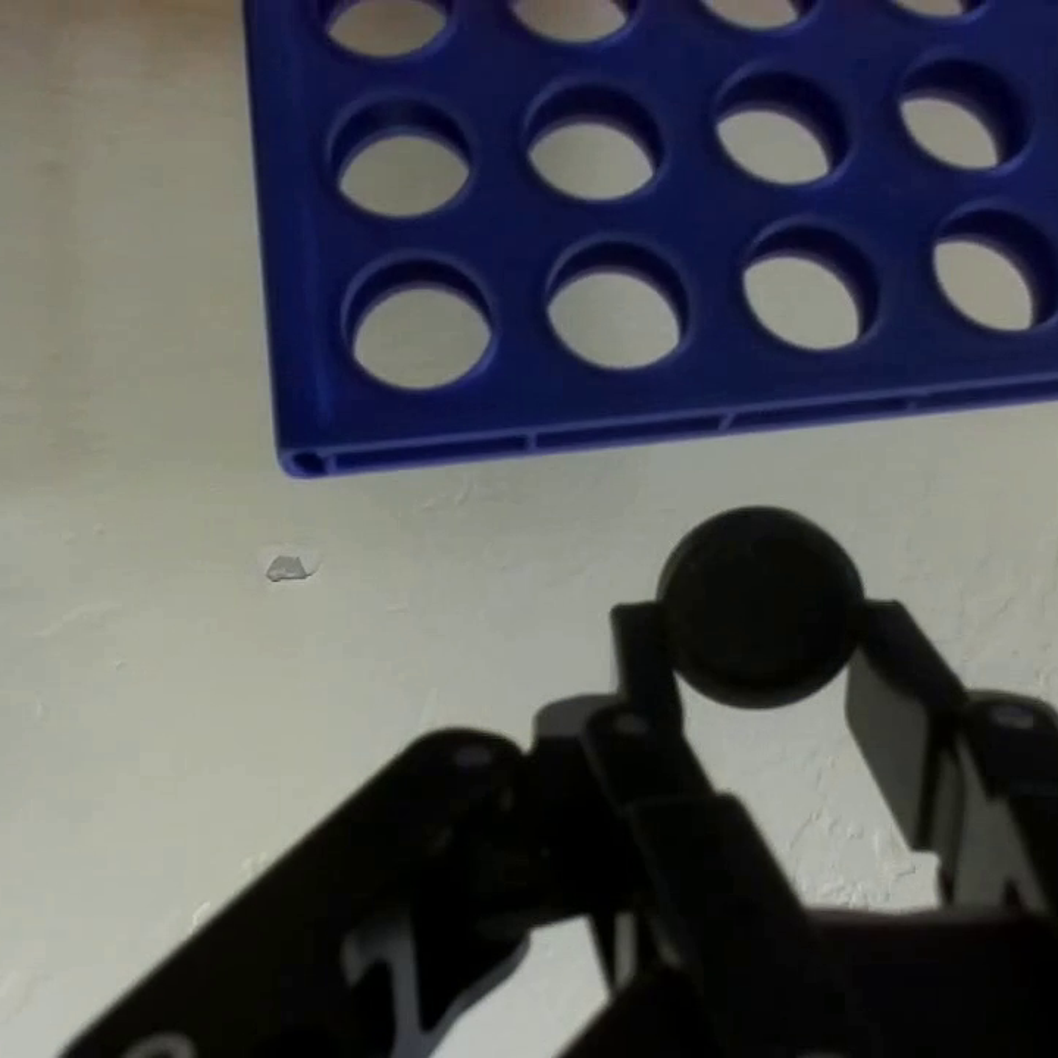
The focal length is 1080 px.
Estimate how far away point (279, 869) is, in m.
0.101
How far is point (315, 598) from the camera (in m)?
0.357
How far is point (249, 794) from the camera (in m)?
0.340
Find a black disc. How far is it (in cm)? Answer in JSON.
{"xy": [761, 585], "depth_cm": 15.9}
